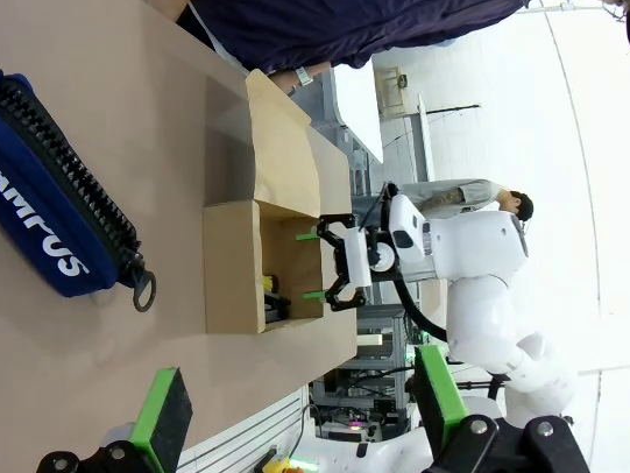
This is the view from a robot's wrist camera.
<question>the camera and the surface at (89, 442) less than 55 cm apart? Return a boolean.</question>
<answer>true</answer>
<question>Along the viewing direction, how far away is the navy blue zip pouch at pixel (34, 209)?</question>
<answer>28.3 cm</answer>
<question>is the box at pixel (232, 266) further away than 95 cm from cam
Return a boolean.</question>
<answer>false</answer>
